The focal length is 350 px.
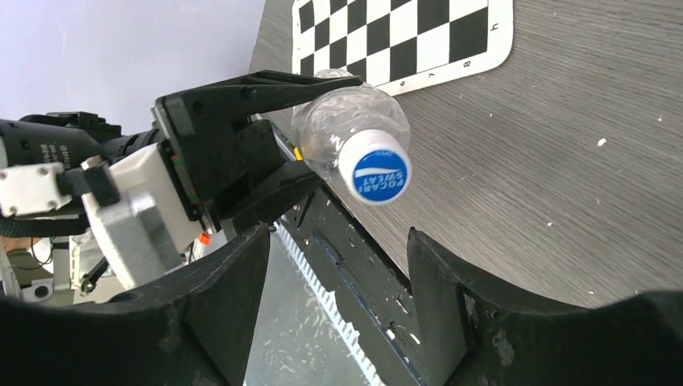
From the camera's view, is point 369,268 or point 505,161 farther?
point 369,268

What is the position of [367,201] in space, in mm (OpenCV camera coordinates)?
(11, 3, 158)

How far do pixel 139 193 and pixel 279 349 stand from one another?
1.597ft

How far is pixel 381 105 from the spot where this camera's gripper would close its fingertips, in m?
0.083

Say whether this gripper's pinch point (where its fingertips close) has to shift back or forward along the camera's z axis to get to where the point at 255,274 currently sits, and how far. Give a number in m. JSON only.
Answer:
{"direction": "back", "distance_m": 0.024}

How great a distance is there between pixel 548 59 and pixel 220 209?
0.807 feet

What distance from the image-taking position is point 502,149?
0.270m

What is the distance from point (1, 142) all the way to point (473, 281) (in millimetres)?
225

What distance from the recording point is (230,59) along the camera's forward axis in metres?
0.709

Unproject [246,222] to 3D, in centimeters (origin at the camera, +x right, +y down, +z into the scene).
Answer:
(-5.8, 1.7, 20.8)

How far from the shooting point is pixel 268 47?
1.952 ft

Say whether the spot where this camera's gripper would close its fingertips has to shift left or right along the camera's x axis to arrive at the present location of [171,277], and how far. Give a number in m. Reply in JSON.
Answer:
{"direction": "left", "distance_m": 0.042}

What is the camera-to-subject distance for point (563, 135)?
23.6 centimetres

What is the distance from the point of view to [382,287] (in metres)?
0.378

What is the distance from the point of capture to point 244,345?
0.371ft

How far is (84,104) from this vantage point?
0.628m

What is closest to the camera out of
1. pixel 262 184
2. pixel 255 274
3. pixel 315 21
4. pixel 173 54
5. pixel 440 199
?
pixel 255 274

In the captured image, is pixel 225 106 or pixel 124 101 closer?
pixel 225 106

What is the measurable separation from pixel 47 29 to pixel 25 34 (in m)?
0.031

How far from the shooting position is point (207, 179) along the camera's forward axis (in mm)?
200

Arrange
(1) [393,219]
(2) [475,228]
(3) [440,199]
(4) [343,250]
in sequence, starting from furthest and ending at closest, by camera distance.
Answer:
(4) [343,250]
(1) [393,219]
(3) [440,199]
(2) [475,228]

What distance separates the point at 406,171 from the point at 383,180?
11 mm

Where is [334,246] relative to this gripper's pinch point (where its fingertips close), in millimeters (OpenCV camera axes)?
(-8, 51, 300)

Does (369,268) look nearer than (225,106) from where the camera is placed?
No

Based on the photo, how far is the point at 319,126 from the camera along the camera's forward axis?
0.636ft

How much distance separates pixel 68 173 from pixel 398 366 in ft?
1.086

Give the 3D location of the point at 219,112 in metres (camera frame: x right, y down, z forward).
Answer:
(-0.068, -0.045, 0.190)
